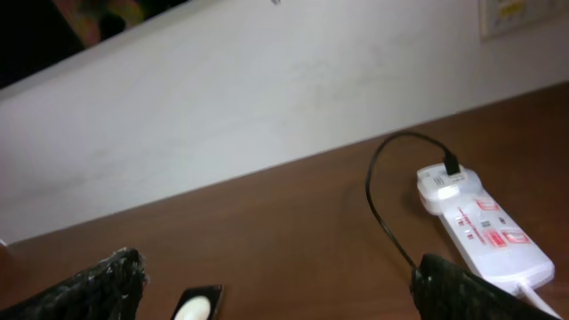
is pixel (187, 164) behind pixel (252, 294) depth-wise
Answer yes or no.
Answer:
yes
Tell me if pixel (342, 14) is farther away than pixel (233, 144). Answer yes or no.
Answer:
no
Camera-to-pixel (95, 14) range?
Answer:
582 mm
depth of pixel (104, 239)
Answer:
708 mm
